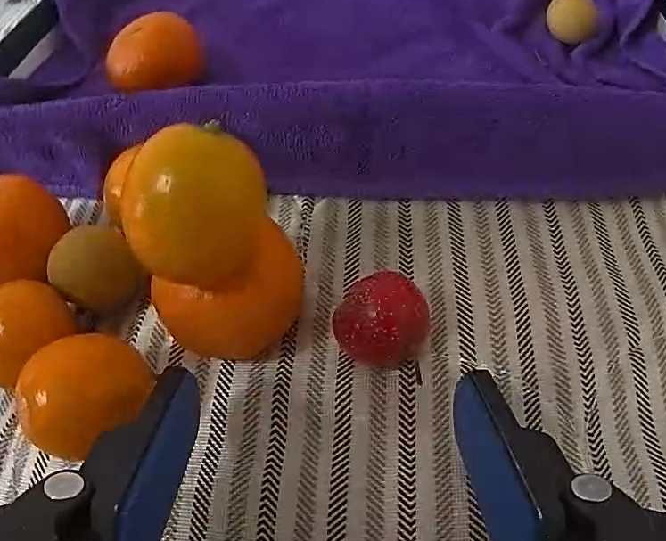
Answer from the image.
depth of pixel (307, 88)
(in cm) -> 15.6
If I'm looking through this camera, how far away is the small red fruit at pixel (381, 316) (cm)? -> 13.0
How far is pixel (368, 335) from the small yellowish fruit at pixel (571, 15) (cm)? -> 17.1
Distance of pixel (276, 395) relative to the purple towel at pixel (359, 8) (cm)? -> 19.7
